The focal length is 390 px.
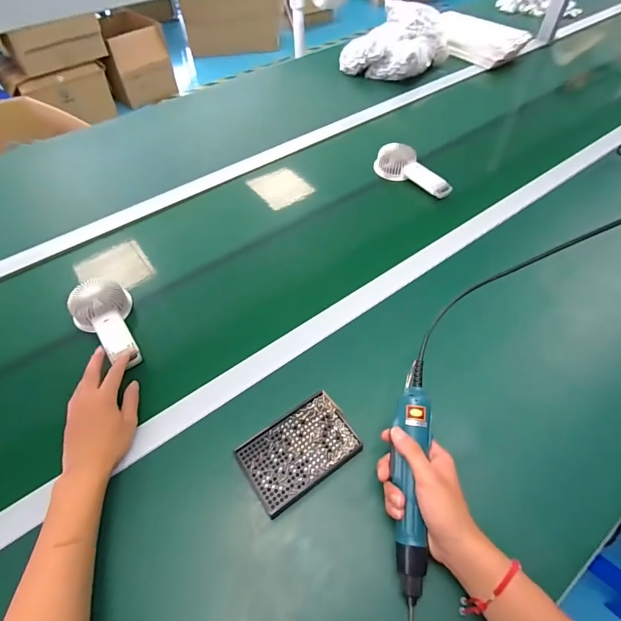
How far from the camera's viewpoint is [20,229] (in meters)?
1.034

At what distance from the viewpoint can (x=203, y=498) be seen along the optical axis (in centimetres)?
47.1

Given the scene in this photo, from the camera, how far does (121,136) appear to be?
1038 mm

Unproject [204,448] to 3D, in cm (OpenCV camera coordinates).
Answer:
(-13.7, 17.9, 50.3)

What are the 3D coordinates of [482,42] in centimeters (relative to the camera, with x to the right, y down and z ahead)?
(48.5, -75.5, 109.7)

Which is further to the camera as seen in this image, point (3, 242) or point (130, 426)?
point (3, 242)

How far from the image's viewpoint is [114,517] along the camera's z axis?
441 millimetres

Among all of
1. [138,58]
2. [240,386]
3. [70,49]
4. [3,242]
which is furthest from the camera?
[138,58]

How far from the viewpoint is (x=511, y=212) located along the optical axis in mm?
719

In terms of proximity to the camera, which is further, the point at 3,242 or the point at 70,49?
the point at 70,49

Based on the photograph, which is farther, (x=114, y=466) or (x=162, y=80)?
(x=162, y=80)

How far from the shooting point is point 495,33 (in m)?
1.106

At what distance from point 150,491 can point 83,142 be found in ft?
3.158

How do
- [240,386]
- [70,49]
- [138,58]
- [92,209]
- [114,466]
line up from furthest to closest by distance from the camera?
1. [138,58]
2. [70,49]
3. [92,209]
4. [240,386]
5. [114,466]

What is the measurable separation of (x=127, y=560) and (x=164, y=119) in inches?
41.13

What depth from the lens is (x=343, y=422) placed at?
498mm

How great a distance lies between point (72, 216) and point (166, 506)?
984 millimetres

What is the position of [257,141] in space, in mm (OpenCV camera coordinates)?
(-162, -520, 1197)

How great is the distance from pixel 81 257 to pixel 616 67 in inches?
109.56

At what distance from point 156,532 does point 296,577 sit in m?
0.164

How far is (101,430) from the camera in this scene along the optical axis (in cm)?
48.1

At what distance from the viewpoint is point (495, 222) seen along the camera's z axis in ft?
2.314

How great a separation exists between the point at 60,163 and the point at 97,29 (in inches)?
49.76
